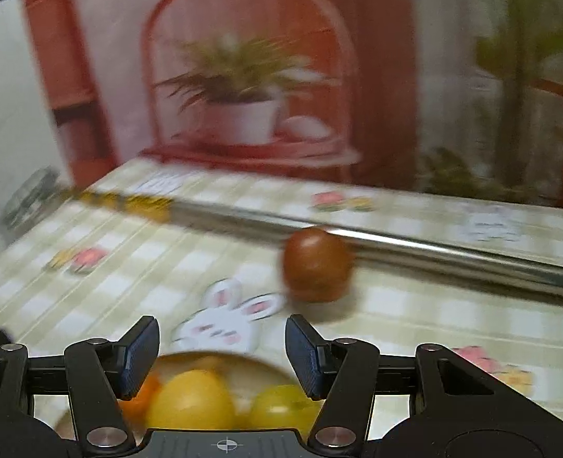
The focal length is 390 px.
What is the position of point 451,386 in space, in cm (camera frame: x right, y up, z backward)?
(4.0, -3.5, -7.8)

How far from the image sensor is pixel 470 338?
27.8cm

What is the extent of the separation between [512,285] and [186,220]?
14.21 inches

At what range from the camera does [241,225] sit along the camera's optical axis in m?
0.418

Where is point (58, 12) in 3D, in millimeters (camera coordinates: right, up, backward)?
(-466, 480, -652)

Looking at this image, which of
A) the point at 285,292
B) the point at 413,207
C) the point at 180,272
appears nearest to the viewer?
the point at 285,292

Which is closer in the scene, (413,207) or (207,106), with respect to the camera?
(413,207)

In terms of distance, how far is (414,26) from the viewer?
52.5 centimetres

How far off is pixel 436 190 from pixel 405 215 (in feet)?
0.905

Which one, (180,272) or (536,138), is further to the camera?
(536,138)

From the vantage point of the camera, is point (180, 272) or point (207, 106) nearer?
point (180, 272)

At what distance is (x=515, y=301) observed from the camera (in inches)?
11.84

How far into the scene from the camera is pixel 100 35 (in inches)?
26.36

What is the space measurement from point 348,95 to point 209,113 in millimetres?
268

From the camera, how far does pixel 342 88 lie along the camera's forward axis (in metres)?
0.624

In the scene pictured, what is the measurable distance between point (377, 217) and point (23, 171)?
130.0 centimetres

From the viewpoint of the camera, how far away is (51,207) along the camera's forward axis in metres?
0.592

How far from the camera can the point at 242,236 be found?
426mm

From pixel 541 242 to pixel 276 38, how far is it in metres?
0.502

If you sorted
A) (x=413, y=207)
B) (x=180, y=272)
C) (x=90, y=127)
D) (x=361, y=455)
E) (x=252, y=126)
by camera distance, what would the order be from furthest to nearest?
1. (x=90, y=127)
2. (x=252, y=126)
3. (x=413, y=207)
4. (x=180, y=272)
5. (x=361, y=455)

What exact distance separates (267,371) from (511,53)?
1.902 ft

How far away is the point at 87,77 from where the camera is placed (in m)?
0.733

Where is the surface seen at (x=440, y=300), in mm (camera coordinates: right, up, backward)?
(140, -61, -317)
